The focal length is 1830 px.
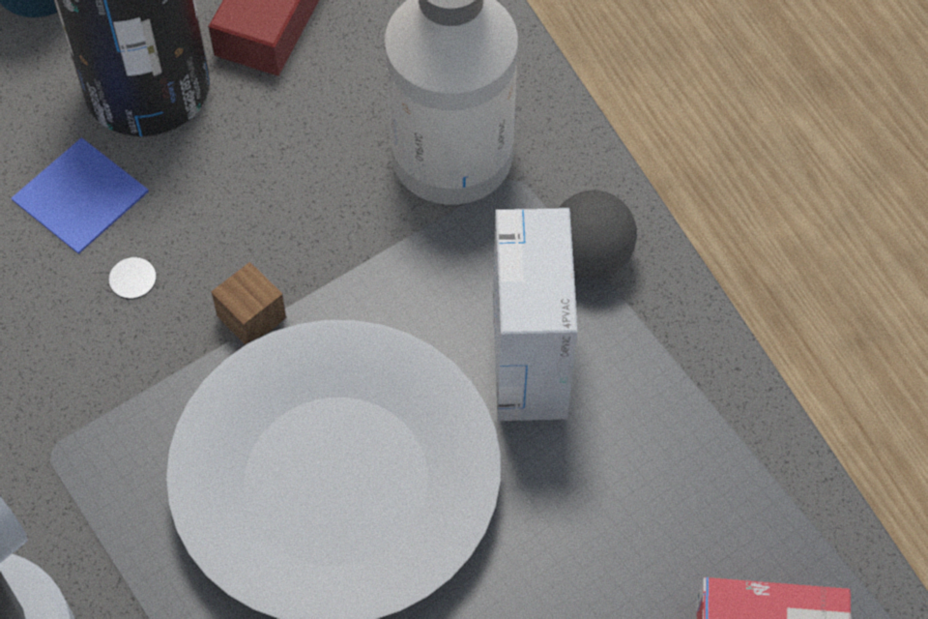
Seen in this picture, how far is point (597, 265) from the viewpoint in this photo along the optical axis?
88.1cm

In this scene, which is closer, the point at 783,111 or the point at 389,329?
the point at 389,329

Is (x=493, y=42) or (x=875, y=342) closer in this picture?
(x=493, y=42)

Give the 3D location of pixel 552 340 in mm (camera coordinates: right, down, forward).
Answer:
(39, 14, 800)

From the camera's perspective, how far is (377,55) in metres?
0.976

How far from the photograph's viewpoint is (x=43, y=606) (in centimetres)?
78.9

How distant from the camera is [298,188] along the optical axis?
935 millimetres

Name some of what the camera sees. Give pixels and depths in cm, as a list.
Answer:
- ball [599,233]: 87.4 cm
- block [248,304]: 87.2 cm

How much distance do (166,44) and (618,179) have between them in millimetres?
236

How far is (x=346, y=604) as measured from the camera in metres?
0.808

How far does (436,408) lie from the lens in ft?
2.821

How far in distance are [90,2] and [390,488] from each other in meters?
0.265

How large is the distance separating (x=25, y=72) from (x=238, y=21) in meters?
0.119

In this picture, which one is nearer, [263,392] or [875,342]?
[263,392]

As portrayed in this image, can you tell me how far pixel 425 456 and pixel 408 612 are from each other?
0.248ft

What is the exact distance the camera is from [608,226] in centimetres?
87.5

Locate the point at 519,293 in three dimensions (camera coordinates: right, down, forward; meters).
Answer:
(0.024, -0.007, 0.802)

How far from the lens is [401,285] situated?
905 millimetres
